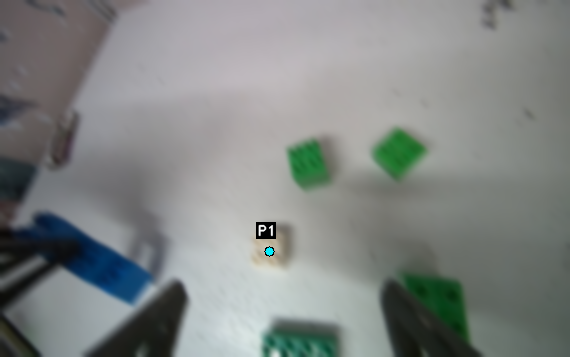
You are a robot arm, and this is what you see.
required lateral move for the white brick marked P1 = left
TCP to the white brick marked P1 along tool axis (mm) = 83
